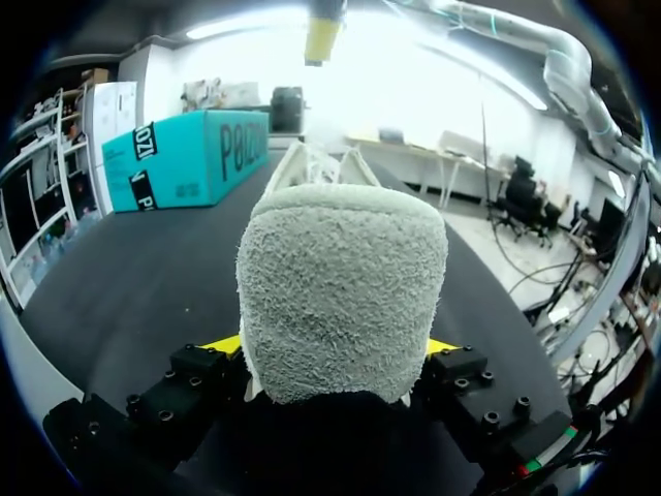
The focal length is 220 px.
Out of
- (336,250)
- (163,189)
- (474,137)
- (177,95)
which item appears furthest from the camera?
(474,137)

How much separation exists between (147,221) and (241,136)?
249 mm

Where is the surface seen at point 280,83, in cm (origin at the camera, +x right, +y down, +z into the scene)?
(-66.9, -226.5, 219.4)

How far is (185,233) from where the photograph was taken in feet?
0.793

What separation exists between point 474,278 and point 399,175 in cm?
321.0

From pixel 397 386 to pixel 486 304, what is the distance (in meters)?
0.184

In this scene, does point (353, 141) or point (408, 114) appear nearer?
point (353, 141)

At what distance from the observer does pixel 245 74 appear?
2067 millimetres

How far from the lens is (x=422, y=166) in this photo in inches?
116.23

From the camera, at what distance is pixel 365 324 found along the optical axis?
0.055 meters

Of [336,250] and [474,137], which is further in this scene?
[474,137]

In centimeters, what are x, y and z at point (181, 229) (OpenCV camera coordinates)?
(-20.4, -3.2, 24.7)

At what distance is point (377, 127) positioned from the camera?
2.582 metres

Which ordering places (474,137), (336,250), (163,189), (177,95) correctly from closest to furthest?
(336,250), (163,189), (177,95), (474,137)

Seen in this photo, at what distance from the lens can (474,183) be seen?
9.886 feet

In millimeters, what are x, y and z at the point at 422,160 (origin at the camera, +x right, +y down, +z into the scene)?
(1399, -1410, 2891)

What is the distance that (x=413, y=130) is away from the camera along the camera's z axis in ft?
8.626

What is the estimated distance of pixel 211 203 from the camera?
0.307m

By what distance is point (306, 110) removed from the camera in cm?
243.6

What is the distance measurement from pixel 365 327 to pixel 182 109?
385.3 centimetres

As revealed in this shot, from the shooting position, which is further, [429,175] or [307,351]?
[429,175]

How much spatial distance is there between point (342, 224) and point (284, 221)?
0.014m

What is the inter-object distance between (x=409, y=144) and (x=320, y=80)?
1.470m
